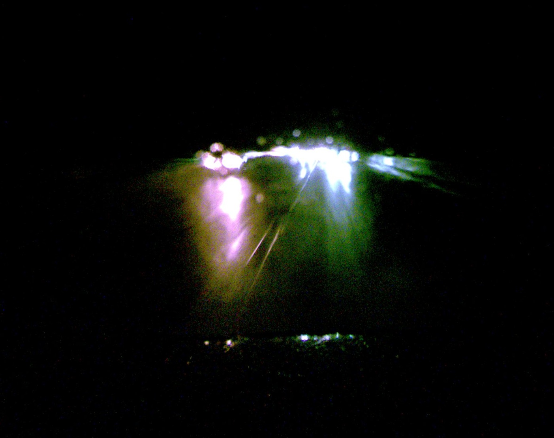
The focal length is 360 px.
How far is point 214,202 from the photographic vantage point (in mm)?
11835

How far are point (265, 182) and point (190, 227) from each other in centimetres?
987

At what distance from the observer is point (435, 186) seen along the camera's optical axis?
40.5ft

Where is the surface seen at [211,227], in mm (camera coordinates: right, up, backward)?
(-1429, -161, -8222)

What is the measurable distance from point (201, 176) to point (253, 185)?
8.66 metres

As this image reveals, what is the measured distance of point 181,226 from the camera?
844 cm

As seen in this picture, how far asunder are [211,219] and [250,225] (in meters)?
1.36

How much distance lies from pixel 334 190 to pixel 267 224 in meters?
5.75

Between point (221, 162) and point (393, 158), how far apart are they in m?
11.1

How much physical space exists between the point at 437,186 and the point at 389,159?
416 inches

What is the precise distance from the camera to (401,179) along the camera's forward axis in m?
16.5

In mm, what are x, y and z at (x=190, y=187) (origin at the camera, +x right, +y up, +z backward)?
(-3934, 1445, -16959)

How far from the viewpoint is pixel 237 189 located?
50.1ft

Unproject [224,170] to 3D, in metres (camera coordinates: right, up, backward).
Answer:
(-3.46, 3.16, -23.97)

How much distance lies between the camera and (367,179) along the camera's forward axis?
1716cm

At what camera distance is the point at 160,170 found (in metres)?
27.1

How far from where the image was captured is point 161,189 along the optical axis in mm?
16638

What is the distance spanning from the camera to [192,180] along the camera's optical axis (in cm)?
2025

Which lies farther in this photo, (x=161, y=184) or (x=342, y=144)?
(x=161, y=184)
